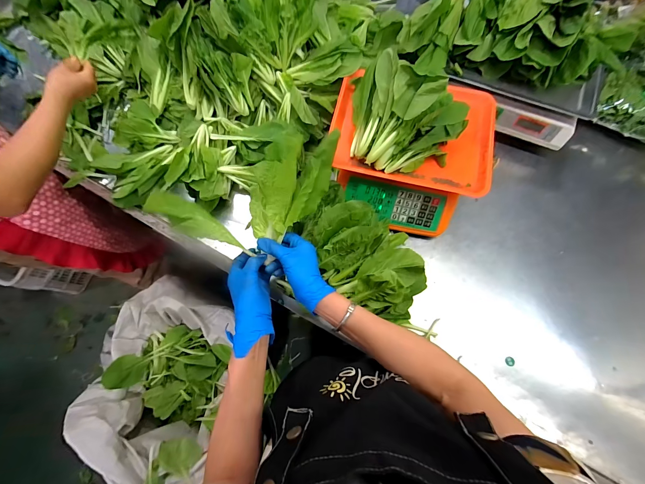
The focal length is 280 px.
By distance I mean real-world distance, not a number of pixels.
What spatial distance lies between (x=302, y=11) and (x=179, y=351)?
0.845 metres

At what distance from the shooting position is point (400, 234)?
556 mm

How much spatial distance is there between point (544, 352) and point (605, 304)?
0.191 m

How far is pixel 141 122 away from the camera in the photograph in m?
0.629

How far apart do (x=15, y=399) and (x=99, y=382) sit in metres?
1.111

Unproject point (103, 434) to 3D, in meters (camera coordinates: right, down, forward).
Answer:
(-0.499, 0.438, 0.642)

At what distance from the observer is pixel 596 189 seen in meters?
0.676

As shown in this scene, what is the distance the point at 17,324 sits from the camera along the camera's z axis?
4.472ft

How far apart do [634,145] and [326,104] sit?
0.751 m

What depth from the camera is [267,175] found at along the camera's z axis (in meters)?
0.418

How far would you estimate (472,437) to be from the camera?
0.751 ft

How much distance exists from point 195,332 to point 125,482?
0.338 m

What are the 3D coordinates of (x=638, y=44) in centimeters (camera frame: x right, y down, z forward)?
(71.7, -44.7, 64.0)

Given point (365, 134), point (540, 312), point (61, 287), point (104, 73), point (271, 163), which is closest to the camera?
point (271, 163)

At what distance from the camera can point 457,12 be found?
1.900ft

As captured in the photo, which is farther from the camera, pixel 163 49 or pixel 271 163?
pixel 163 49

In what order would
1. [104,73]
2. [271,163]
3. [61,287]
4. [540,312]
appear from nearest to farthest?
[271,163] → [540,312] → [104,73] → [61,287]

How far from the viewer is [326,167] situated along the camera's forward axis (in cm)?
47.0

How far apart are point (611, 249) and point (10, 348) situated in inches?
89.49

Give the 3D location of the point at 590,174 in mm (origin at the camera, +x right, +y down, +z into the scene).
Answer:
(648, -163, 682)

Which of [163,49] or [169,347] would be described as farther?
[169,347]

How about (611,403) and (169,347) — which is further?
(169,347)

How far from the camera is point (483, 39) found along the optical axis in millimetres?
565
